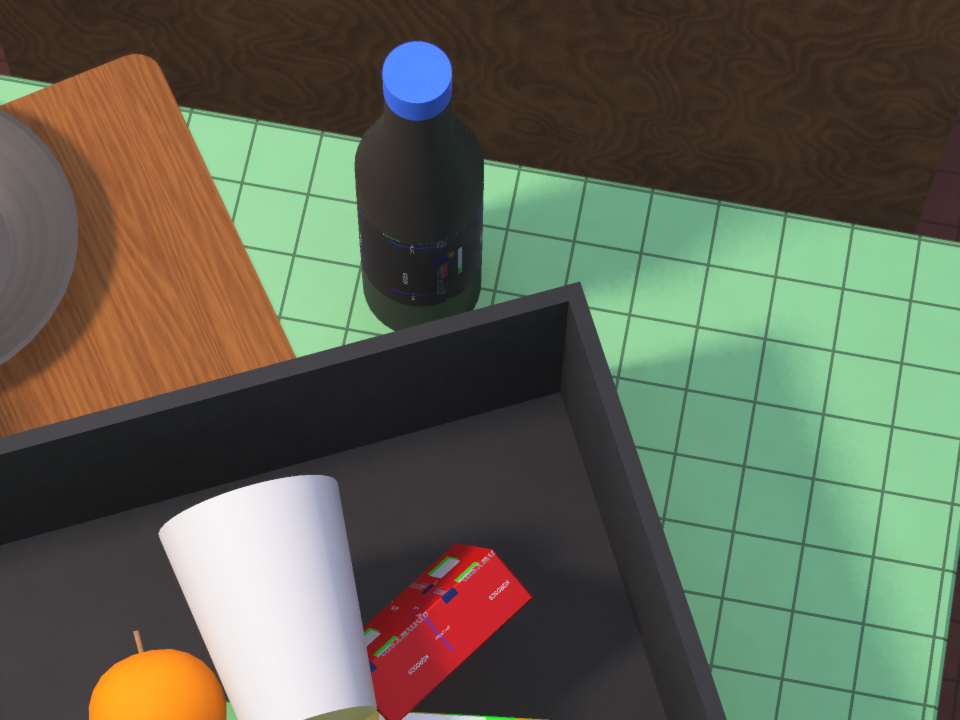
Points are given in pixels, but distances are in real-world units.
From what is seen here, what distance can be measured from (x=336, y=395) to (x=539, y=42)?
0.71 meters

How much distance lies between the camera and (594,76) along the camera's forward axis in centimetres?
208.4

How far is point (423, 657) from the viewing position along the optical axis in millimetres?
1344

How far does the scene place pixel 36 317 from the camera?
1.46 metres

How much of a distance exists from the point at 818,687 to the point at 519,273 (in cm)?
25.8

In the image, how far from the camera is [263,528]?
1292 millimetres

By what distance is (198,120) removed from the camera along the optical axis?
5.020 ft

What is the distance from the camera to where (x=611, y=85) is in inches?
82.35

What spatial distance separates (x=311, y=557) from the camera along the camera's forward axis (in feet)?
4.26

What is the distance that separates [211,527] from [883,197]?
0.99 meters

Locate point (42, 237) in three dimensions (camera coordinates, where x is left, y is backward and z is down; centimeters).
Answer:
(22.0, -149.0, -6.2)

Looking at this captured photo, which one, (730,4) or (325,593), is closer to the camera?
(325,593)

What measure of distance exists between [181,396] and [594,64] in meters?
0.79

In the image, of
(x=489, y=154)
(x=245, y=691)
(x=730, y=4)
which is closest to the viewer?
(x=245, y=691)

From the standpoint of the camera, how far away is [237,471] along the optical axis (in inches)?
56.79

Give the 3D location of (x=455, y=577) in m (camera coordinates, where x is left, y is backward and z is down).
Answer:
(0.011, -1.360, 0.100)

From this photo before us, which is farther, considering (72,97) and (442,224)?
(72,97)
